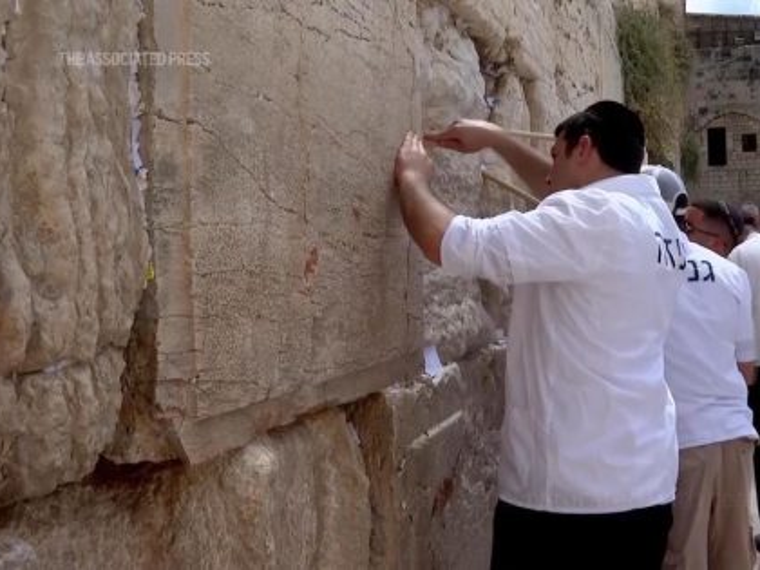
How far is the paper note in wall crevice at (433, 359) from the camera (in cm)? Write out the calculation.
Endpoints: (432, 345), (434, 378)
Physical size ≈ 8.7 cm
Size in pixels = √((434 − 432)² + (378 − 345)²) = 33 px
Focal length ≈ 980 px
Distance = focal length × physical size ÷ size in pixels = 980 × 8.7 ÷ 33 = 258.4 cm
